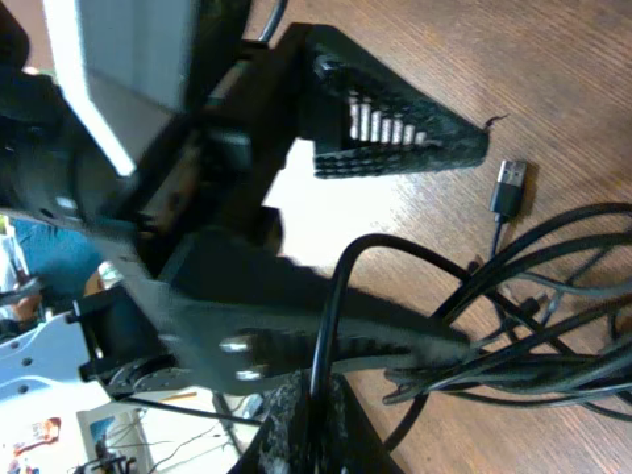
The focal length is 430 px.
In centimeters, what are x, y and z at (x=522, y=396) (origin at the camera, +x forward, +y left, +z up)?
(24.6, -12.0, -9.3)

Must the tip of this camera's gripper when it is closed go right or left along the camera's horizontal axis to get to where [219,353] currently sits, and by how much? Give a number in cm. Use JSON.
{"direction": "left", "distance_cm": 2.8}

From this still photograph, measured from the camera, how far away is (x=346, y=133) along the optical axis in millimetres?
183

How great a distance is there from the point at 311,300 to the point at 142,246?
4.7 cm

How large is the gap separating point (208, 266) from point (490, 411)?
23.1 cm

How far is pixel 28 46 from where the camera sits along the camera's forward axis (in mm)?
146

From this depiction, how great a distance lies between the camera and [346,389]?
0.271 feet

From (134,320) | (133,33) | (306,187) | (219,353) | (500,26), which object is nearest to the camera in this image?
(133,33)

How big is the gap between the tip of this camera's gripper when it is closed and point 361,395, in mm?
273

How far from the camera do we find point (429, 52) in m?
0.271

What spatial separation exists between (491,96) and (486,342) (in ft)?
0.478

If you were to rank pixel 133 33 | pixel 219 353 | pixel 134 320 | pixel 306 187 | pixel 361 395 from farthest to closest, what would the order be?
pixel 306 187
pixel 361 395
pixel 134 320
pixel 219 353
pixel 133 33

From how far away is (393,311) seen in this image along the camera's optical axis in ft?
0.362

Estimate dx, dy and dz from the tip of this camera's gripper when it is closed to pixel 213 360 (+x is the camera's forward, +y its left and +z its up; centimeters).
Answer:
(2.7, 3.0, 0.0)

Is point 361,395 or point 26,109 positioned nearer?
point 26,109

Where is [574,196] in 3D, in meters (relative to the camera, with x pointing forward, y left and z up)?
(0.214, -0.132, 0.020)

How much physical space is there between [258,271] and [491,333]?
200 millimetres

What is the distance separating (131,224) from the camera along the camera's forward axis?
0.110m

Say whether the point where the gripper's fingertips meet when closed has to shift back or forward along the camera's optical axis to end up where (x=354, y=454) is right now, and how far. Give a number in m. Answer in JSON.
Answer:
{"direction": "back", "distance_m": 0.036}

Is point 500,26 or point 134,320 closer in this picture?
point 500,26

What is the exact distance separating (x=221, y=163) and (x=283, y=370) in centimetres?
6.9

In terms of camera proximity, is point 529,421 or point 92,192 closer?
point 92,192

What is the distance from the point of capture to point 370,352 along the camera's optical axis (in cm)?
12.6

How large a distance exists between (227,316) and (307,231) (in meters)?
0.283

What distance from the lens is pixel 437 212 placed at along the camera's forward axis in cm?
27.7

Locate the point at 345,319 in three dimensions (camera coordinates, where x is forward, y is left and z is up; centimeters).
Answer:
(10.8, -0.8, -2.1)

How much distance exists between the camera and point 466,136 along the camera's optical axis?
0.164 meters
